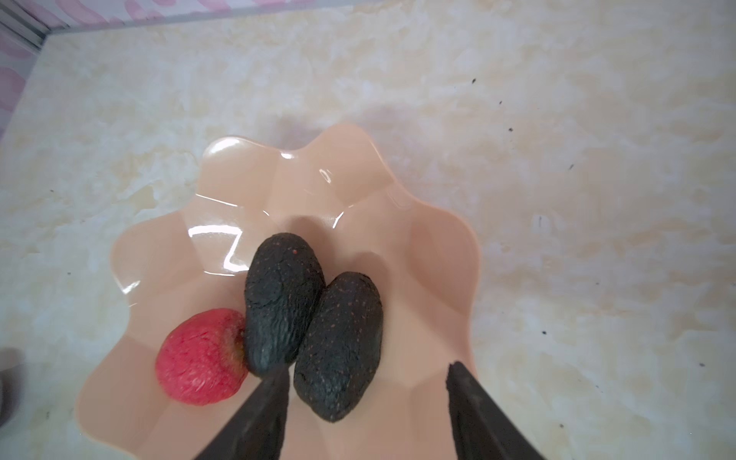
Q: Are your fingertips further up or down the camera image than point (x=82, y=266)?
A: down
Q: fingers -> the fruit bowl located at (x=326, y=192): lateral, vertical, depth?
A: left 28 mm, up 23 mm and forward 124 mm
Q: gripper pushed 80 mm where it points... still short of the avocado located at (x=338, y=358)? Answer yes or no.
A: no
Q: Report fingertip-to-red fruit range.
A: 118 mm
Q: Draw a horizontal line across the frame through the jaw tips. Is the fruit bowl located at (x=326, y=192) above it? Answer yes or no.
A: yes
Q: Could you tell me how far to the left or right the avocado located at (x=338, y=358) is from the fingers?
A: left 14 mm
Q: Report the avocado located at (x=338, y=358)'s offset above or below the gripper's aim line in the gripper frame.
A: down 43 mm
